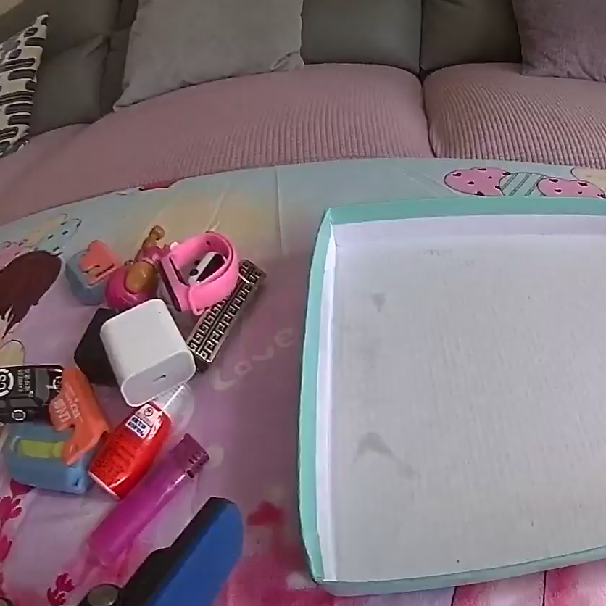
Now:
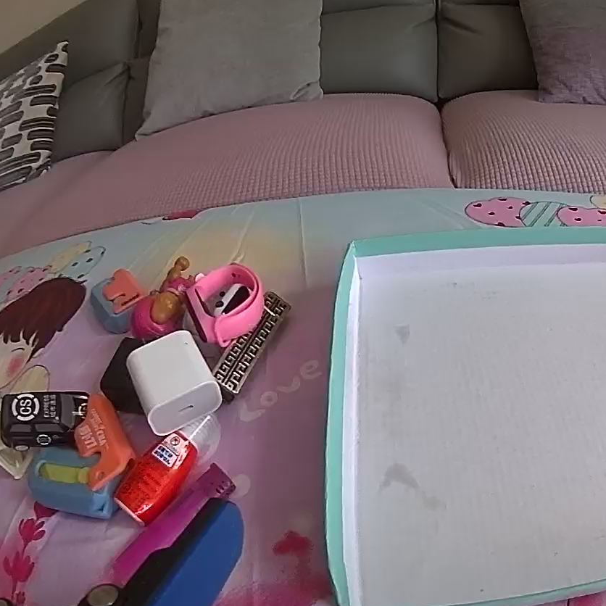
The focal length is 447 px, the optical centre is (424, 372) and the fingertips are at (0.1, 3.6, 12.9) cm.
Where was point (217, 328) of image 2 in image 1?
[190, 296]
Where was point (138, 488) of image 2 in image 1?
[112, 461]
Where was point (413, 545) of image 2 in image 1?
[388, 515]
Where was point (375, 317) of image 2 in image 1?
[350, 284]
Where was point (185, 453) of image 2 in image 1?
[159, 424]
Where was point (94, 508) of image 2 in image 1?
[69, 483]
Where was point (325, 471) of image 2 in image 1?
[298, 440]
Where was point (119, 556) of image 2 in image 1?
[94, 531]
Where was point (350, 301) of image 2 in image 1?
[326, 268]
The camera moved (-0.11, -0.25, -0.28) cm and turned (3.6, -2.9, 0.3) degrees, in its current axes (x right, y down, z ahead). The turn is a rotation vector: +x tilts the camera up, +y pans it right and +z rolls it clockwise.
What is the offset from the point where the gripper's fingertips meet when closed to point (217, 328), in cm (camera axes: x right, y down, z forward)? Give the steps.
Match in image 1: (190, 296)
Lens distortion: too large to triangulate
Depth by eye ≈ 23.3 cm
Right of the camera ≈ -11.7 cm
Down from the camera ≈ -2.5 cm
Offset = (right, down, depth) - fingertips = (-11.7, -2.5, 23.3) - (0.1, 3.6, 12.9) = (-11.8, -6.1, 10.4) cm
If I closed now, would that point be between the fingertips? no
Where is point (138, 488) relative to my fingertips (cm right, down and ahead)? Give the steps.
Match in image 1: (112, 461)
Lens distortion: too large to triangulate
Depth by eye ≈ 18.5 cm
Right of the camera ≈ -14.3 cm
Down from the camera ≈ 5.8 cm
Offset = (right, down, depth) - fingertips = (-14.3, 5.8, 18.5) - (0.1, 3.6, 12.9) = (-14.4, 2.2, 5.6) cm
If I closed now, would that point be between the fingertips? no
